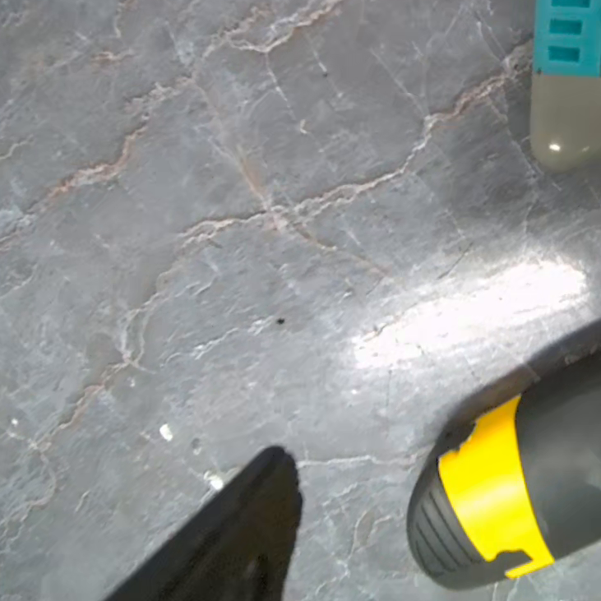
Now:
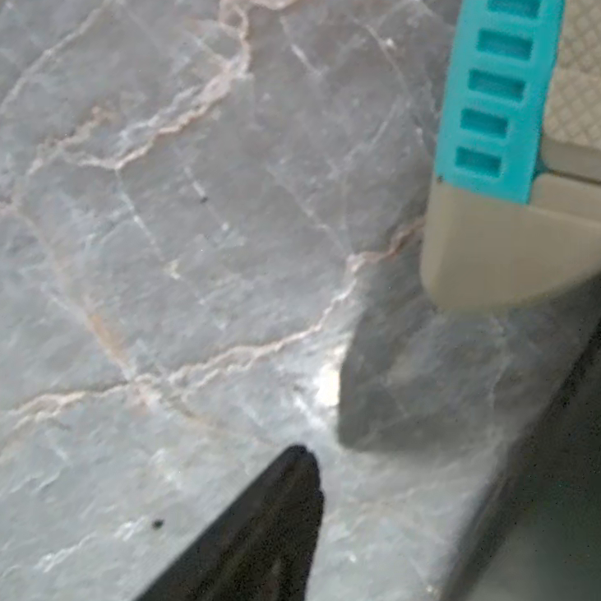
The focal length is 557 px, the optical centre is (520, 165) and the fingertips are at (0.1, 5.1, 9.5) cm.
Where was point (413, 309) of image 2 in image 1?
[471, 156]
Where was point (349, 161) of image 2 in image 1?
[428, 46]
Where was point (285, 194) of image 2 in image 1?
[383, 70]
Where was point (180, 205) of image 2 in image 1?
[309, 78]
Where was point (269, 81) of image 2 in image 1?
out of view
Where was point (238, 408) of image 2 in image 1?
[343, 232]
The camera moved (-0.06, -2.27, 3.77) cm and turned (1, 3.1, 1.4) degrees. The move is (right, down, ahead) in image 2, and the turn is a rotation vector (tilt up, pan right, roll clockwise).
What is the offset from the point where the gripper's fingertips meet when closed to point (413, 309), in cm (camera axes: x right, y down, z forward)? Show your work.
Same point in image 1: (471, 156)
Lens distortion: small
Without the rotation = (471, 156) rotated by (-1, -3.1, -1.4) degrees = (440, 167)
Shift in y = 167 − 309 = -142 px
Pixels from centre = 167 − 165 = 2 px
Depth = (focal length × move down − pixels from centre × move ahead) / shift = (557 × (-2.27) − 2 × 3.77) / (-142) = (-1264.39 − 7.54) / (-142) = -1271.93 / (-142) = 9.0 cm
Right of the camera = (x − centre x) × depth / focal length = (413 − 520) × 9.0 / 557 = -1.7 cm
Down from the camera = (y − centre y) × depth / focal length = (309 − 165) × 9.0 / 557 = 2.3 cm
Offset = (right, down, depth) − fingertips = (-1.7, 2.3, 9.0) − (0.1, 5.1, 9.5) = (-1.8, -2.8, -0.5) cm
Between the fingers? no
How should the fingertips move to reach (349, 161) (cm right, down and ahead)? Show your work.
Same point in image 1: (428, 46)
Lens distortion: small, but non-square pixels can throw off triangulation
Estimated depth ≈ 9.2 cm
Right of the camera = (x − centre x) × depth / focal length = (349 − 520) × 9.2 / 557 = -2.8 cm
Down from the camera = (y − centre y) × depth / focal length = (161 − 165) × 9.2 / 557 = -0.1 cm
Offset = (right, down, depth) − fingertips = (-2.8, -0.1, 9.2) − (0.1, 5.1, 9.5) = (-2.9, -5.2, -0.3) cm
Between the fingers? no
